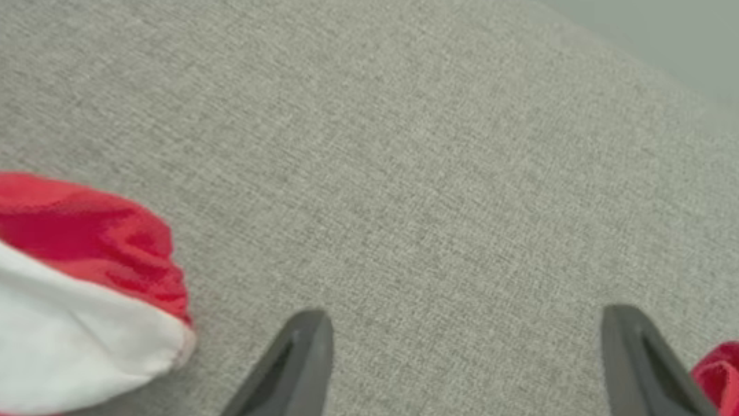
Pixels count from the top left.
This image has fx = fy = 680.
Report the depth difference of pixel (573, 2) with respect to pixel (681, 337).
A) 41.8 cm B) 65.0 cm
A

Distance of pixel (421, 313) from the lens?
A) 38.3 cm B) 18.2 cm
B

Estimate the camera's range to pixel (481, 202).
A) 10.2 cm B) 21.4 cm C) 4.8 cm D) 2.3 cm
B

